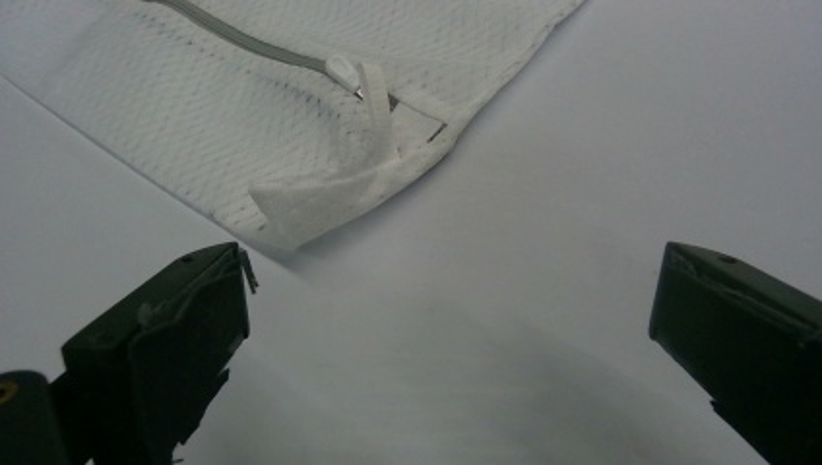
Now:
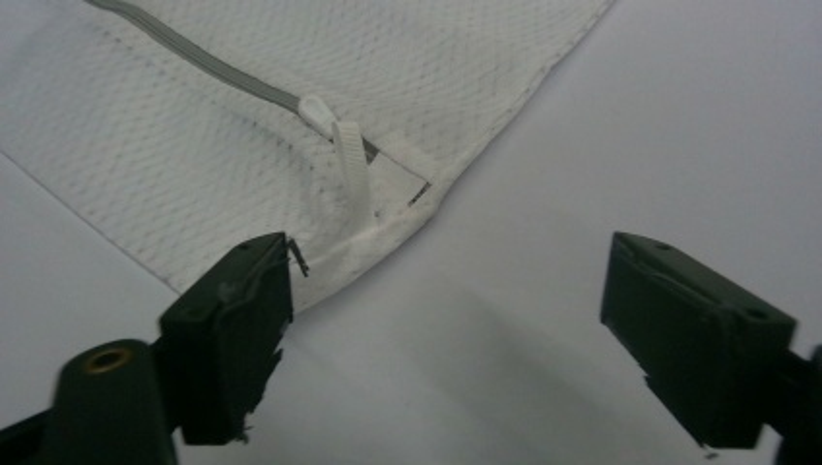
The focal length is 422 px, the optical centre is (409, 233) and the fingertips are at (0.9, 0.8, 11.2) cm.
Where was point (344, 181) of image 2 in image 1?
[369, 123]
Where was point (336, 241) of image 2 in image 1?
[362, 169]
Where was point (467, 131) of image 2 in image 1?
[479, 80]
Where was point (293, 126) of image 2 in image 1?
[321, 84]
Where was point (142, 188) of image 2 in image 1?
[187, 143]
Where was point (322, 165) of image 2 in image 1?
[349, 113]
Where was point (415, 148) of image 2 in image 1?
[432, 96]
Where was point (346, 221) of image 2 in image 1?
[371, 153]
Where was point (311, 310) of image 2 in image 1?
[340, 230]
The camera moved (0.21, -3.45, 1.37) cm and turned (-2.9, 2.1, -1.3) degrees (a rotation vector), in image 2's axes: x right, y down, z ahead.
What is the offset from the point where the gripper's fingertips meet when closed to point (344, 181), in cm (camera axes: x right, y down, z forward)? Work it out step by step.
In image 1: (369, 123)
Lens distortion: small
With the camera's turn undone = (369, 123) rotated by (2.9, -2.1, 1.3) degrees = (355, 98)
Parallax in y = 98 - 181 = -83 px
Pixels from centre = 98 - 233 = -135 px
Depth = (focal length × move down - pixels from centre × move ahead) / parallax = (422 × (-3.45) - (-135) × 1.37) / (-83) = (-1455.9 - (-184.95)) / (-83) = -1270.95 / (-83) = 15.3 cm
Right of the camera = (x - centre x) × depth / focal length = (344 - 409) × 15.3 / 422 = -2.4 cm
Down from the camera = (y - centre y) × depth / focal length = (181 - 233) × 15.3 / 422 = -1.9 cm
From the fingertips = (right, down, depth) - fingertips = (-2.4, -1.9, 15.3) - (0.9, 0.8, 11.2) = (-3.3, -2.7, 4.1) cm
Between the fingers? no
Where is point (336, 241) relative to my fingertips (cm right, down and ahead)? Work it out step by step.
In image 1: (362, 169)
Lens distortion: small
With the camera's turn undone = (362, 169) rotated by (2.9, -2.1, 1.3) degrees = (347, 145)
Parallax in y = 145 - 241 = -96 px
Pixels from centre = 145 - 233 = -88 px
Depth = (focal length × move down - pixels from centre × move ahead) / parallax = (422 × (-3.45) - (-88) × 1.37) / (-96) = (-1455.9 - (-120.56)) / (-96) = -1335.34 / (-96) = 13.9 cm
Right of the camera = (x - centre x) × depth / focal length = (336 - 409) × 13.9 / 422 = -2.4 cm
Down from the camera = (y - centre y) × depth / focal length = (241 - 233) × 13.9 / 422 = 0.3 cm
From the fingertips = (right, down, depth) - fingertips = (-2.4, 0.3, 13.9) - (0.9, 0.8, 11.2) = (-3.3, -0.5, 2.7) cm
Between the fingers? no
